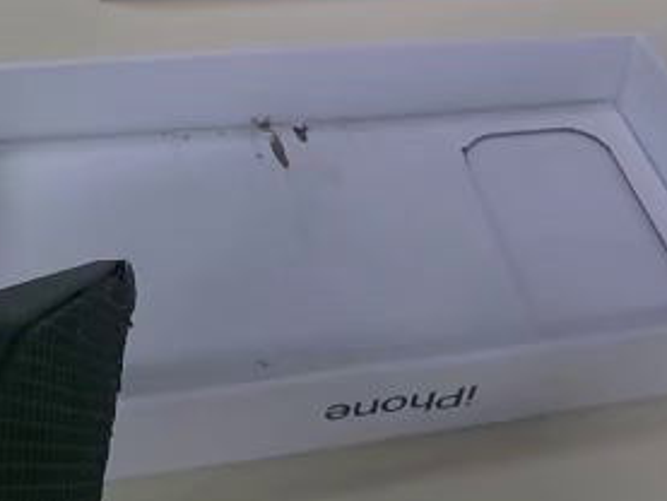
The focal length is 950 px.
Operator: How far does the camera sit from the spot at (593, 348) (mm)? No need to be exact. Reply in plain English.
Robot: About 177mm from the camera.
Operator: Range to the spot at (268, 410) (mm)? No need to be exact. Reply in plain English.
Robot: Its depth is about 169mm.
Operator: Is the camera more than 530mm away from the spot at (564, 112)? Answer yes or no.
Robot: No.
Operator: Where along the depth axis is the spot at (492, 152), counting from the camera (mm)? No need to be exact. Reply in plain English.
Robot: The camera is 245mm from the spot at (492, 152).
